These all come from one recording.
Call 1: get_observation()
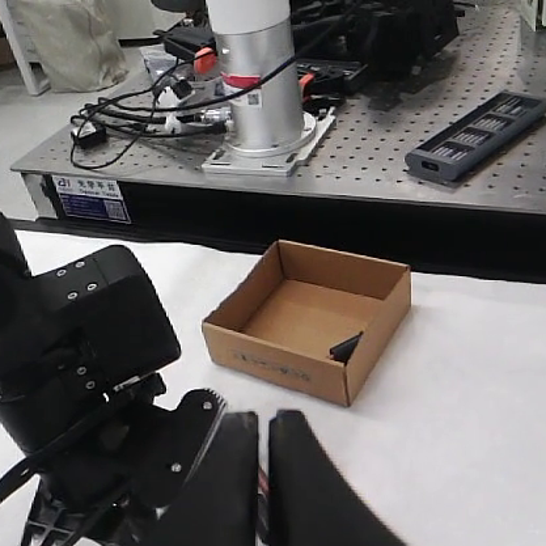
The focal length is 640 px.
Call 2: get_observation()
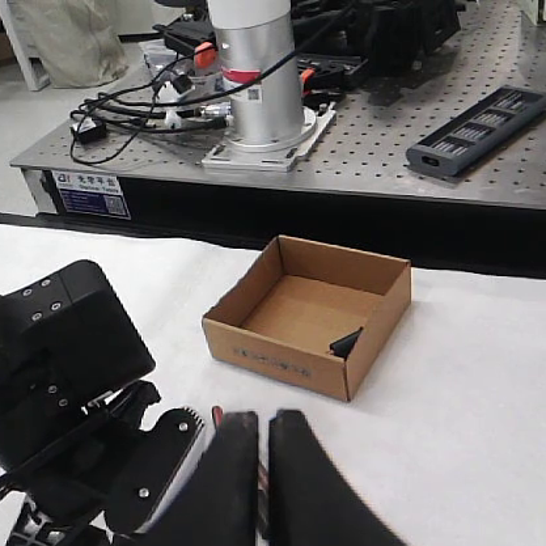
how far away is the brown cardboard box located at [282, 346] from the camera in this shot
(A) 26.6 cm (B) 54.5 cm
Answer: B
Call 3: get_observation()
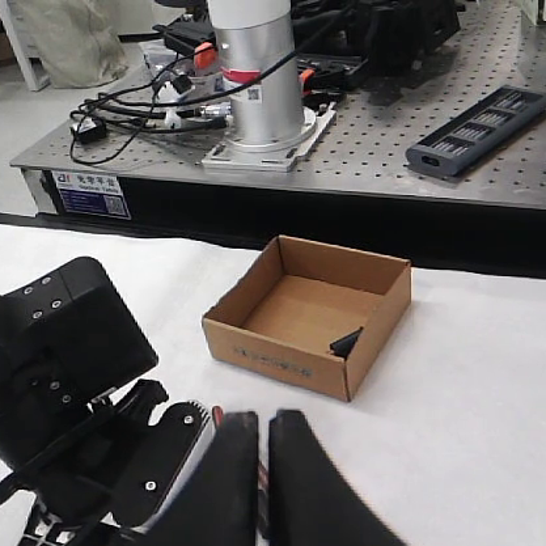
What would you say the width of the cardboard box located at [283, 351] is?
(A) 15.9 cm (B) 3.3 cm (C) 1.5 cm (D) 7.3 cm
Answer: A
